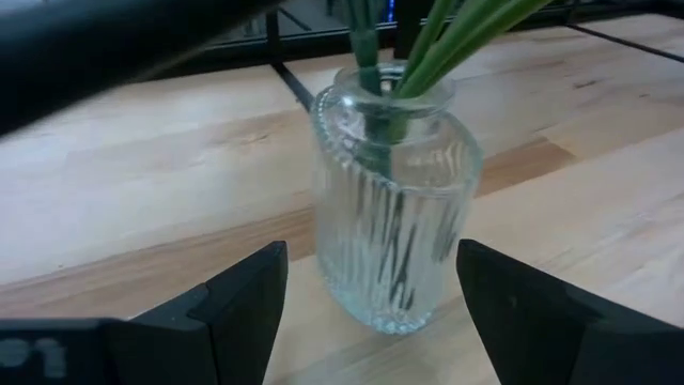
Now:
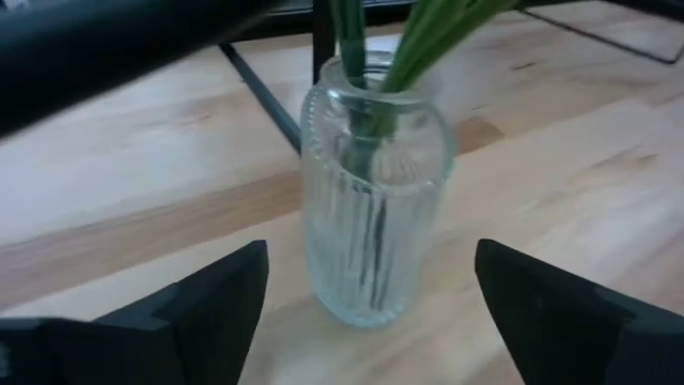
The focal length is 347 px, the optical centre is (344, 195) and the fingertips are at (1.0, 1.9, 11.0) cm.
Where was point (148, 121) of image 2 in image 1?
[206, 140]
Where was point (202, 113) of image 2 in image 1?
[260, 133]
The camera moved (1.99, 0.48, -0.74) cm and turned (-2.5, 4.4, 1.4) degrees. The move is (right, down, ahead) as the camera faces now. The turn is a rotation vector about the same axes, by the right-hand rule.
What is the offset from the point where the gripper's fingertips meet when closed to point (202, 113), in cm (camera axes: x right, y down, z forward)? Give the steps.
Same point in image 1: (260, 133)
Lens distortion: small
With the camera's turn undone = (260, 133) rotated by (2.5, -4.4, -1.4) degrees = (229, 118)
Parallax in x = 229 - 202 = 27 px
Pixels from centre = 229 - 344 = -115 px
Depth = (focal length * move right - pixels from centre * move ahead) / parallax = (347 * 1.99 - (-115) * (-0.74)) / 27 = (690.53 - 85.1) / 27 = 605.43 / 27 = 22.4 cm
Right of the camera = (x - centre x) * depth / focal length = (202 - 344) * 22.4 / 347 = -9.2 cm
Down from the camera = (y - centre y) * depth / focal length = (113 - 195) * 22.4 / 347 = -5.3 cm
Offset = (right, down, depth) - fingertips = (-9.2, -5.3, 22.4) - (1.0, 1.9, 11.0) = (-10.2, -7.2, 11.4) cm
Between the fingers? no
